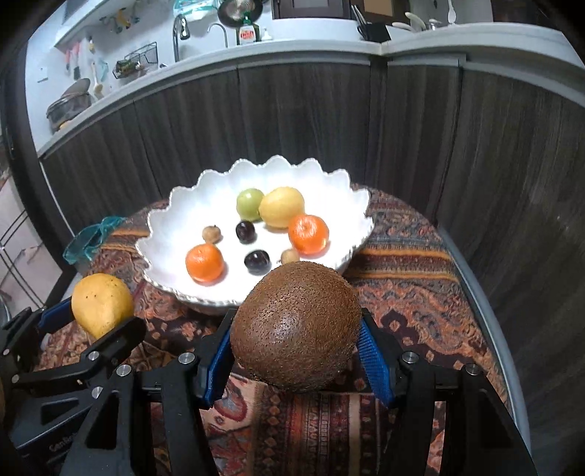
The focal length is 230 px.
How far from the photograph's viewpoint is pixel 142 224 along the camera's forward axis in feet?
1.239

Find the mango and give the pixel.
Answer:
[101,306]

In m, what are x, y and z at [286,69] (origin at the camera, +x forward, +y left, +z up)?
(0.551, 0.023, 0.504)

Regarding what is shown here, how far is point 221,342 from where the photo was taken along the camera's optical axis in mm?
84

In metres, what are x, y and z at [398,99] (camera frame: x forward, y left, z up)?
(0.489, -0.280, 0.380)

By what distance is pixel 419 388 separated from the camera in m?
0.052

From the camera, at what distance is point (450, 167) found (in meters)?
0.335

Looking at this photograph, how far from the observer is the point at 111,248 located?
32.7 centimetres

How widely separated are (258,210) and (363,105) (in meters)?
0.561

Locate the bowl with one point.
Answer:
[171, 208]

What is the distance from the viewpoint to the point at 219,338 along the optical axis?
0.086 metres

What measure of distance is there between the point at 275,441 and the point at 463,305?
0.238 metres

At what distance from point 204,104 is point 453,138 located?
691 mm

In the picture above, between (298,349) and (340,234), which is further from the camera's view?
(340,234)

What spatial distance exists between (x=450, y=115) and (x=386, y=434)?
0.459 meters

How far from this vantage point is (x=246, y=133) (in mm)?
686

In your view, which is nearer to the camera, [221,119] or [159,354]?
[159,354]

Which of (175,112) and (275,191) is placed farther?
(175,112)

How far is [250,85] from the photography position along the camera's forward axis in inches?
22.96

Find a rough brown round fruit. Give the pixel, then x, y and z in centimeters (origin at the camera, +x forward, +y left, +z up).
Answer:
(296, 327), at (7.4, -0.1, -3.0)
